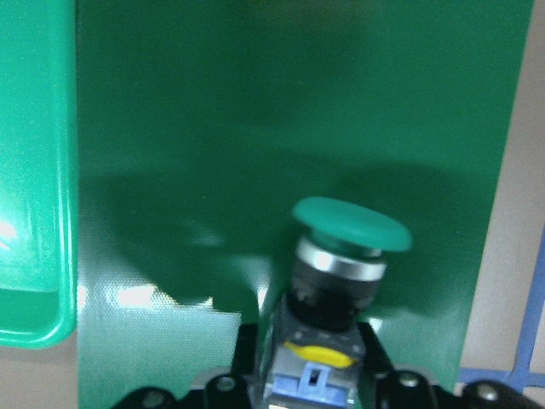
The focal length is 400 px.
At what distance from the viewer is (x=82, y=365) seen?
157mm

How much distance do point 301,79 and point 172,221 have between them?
68 mm

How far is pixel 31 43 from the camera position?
19.5 centimetres

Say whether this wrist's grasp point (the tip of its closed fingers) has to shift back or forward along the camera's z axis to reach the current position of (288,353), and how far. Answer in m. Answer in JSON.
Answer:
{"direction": "back", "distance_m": 0.035}

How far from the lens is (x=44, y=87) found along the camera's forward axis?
200 millimetres

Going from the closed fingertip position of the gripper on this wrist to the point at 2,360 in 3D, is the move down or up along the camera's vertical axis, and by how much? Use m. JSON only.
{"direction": "down", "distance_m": 0.035}

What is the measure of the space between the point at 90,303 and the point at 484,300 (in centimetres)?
20.4

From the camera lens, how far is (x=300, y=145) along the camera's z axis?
0.139 metres

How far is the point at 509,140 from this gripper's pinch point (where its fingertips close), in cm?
15.2

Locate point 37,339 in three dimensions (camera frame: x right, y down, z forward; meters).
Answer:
(-0.122, 0.070, 0.204)

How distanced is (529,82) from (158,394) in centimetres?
21.9

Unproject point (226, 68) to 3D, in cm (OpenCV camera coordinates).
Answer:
(-1.6, -4.6, 13.5)

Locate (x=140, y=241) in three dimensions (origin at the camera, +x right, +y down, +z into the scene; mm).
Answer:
(-50, 14, 147)

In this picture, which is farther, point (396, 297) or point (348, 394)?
point (396, 297)

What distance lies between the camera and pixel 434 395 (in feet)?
0.351

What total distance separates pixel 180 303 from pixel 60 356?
5.21 inches

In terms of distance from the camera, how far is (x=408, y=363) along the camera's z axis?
0.151m

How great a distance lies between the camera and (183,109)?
5.43 inches

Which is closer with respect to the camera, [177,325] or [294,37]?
[294,37]

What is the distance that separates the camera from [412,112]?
0.135 meters

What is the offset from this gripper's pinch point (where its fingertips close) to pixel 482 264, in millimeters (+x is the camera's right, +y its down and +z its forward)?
(104, -24, 61)

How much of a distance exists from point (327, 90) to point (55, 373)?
0.745ft

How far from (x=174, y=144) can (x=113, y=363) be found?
0.297ft

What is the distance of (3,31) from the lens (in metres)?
0.194

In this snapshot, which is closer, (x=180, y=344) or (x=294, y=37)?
(x=294, y=37)
